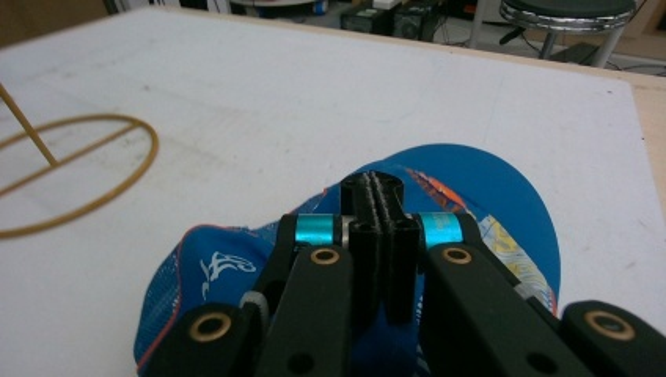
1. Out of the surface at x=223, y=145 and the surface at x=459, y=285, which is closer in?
the surface at x=459, y=285
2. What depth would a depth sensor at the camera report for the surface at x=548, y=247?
7.8 in
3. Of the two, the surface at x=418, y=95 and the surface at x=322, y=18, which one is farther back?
the surface at x=322, y=18
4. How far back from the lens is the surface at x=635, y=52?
79.7 in
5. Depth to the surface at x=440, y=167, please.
9.4 in
